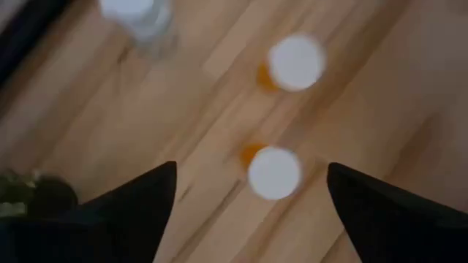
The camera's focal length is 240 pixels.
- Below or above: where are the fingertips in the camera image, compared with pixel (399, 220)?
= Above
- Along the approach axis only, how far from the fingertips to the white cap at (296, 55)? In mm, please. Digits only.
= 106
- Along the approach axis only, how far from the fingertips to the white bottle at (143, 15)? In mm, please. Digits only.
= 83
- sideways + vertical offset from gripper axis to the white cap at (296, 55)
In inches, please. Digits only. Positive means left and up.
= -1.5, 2.0
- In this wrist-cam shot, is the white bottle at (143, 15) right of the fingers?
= No
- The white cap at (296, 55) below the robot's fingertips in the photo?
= No
